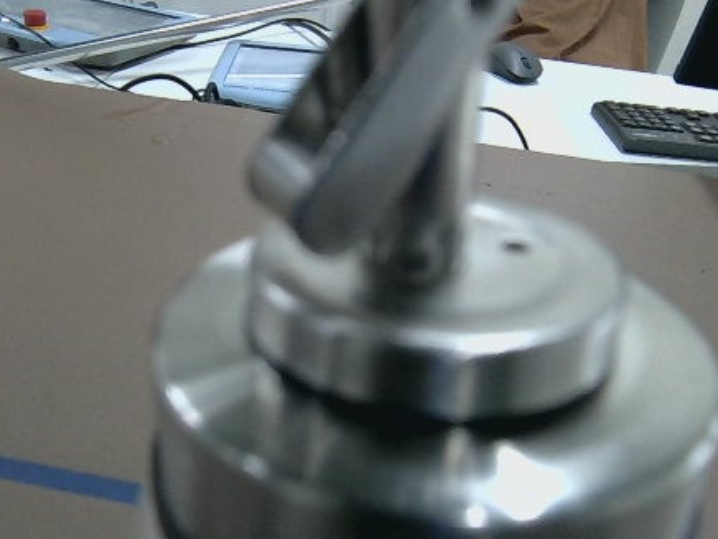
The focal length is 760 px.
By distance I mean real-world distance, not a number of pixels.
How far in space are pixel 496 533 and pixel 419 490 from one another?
1.4cm

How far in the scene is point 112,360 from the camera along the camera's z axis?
1.077 feet

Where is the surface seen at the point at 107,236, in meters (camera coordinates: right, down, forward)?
(-0.141, -0.019, 0.418)

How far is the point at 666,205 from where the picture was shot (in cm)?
55.2

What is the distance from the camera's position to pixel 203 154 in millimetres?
532

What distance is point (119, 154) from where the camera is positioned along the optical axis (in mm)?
515

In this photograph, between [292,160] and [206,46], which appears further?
[206,46]

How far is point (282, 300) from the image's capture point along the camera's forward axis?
5.53 inches

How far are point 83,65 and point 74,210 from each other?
1.915 feet

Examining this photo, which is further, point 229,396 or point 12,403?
point 12,403

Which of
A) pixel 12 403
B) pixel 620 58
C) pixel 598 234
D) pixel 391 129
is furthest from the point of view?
pixel 620 58

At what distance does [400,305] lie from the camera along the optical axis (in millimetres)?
139

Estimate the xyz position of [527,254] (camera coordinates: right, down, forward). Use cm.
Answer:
(3.5, -0.3, 16.1)

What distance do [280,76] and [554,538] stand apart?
86.5 centimetres

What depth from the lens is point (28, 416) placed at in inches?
11.48

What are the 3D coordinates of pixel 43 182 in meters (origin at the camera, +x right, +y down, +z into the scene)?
(-0.197, -0.055, 0.465)

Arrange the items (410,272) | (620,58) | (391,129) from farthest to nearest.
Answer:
1. (620,58)
2. (410,272)
3. (391,129)

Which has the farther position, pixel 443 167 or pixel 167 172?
pixel 167 172

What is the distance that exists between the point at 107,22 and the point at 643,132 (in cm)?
71.8

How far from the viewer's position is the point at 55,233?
0.414 meters

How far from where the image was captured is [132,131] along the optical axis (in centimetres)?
55.1

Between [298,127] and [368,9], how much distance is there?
0.074ft

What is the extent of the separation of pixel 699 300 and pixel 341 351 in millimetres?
363
